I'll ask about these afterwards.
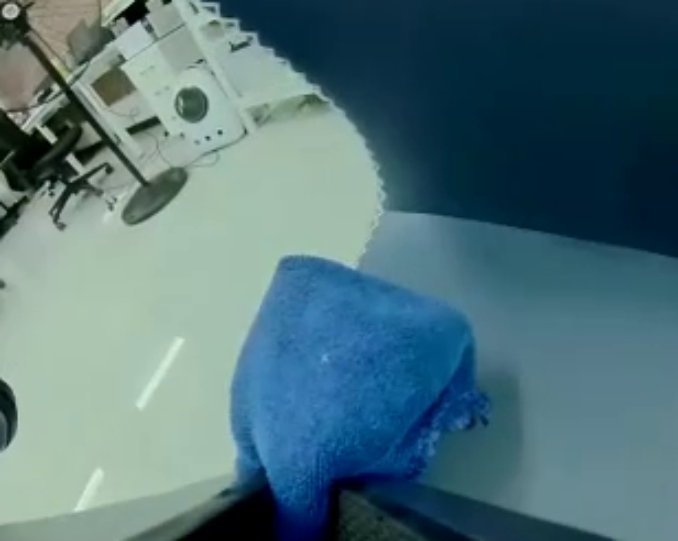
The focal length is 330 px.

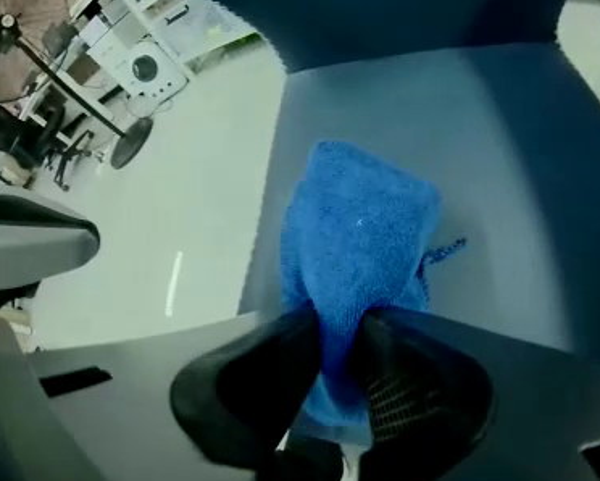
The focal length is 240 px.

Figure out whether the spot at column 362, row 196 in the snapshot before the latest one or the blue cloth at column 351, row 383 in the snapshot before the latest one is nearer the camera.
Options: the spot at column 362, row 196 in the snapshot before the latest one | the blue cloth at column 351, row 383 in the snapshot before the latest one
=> the blue cloth at column 351, row 383 in the snapshot before the latest one
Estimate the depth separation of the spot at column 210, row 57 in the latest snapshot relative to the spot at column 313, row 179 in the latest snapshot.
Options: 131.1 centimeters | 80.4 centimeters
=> 131.1 centimeters
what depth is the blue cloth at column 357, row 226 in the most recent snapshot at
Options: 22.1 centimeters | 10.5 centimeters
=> 10.5 centimeters
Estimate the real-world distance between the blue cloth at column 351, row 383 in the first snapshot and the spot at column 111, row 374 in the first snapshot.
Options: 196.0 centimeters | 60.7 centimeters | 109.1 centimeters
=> 109.1 centimeters
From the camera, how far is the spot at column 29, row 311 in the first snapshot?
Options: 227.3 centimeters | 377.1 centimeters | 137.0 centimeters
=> 137.0 centimeters
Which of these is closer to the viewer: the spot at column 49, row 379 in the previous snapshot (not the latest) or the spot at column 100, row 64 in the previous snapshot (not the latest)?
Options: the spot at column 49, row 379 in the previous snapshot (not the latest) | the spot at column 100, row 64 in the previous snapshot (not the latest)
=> the spot at column 49, row 379 in the previous snapshot (not the latest)
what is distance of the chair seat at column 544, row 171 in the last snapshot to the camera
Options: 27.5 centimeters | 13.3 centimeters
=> 13.3 centimeters
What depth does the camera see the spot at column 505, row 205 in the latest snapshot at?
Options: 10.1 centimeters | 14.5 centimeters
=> 14.5 centimeters
